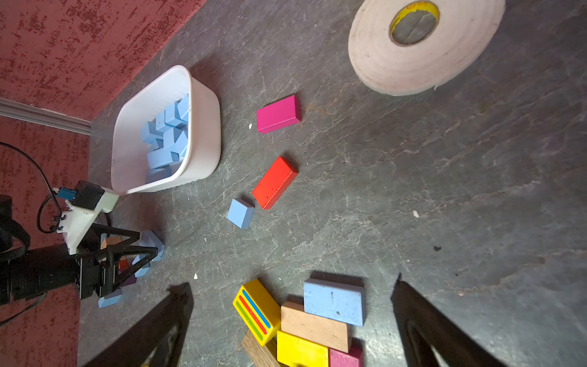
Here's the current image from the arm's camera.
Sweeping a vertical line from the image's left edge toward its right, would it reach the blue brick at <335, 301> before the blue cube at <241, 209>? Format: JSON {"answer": "no"}
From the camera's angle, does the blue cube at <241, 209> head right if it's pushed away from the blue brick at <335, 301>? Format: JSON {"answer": "no"}
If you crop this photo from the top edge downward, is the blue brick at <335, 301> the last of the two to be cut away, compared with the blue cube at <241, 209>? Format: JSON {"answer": "yes"}
